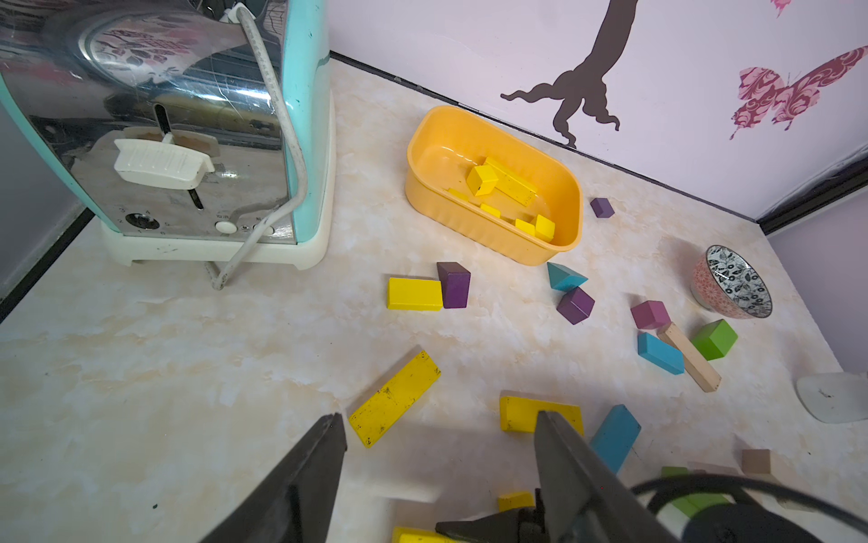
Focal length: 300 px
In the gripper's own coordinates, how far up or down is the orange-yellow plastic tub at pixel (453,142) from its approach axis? up by 29 mm
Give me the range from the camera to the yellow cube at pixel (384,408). 271 mm
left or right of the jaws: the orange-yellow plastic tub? right
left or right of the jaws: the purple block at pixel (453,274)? right
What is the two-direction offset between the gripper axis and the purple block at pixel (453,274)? right by 19 mm, down by 81 mm
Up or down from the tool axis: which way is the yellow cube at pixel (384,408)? down
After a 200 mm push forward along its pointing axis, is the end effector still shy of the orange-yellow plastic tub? yes
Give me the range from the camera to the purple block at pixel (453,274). 344 mm
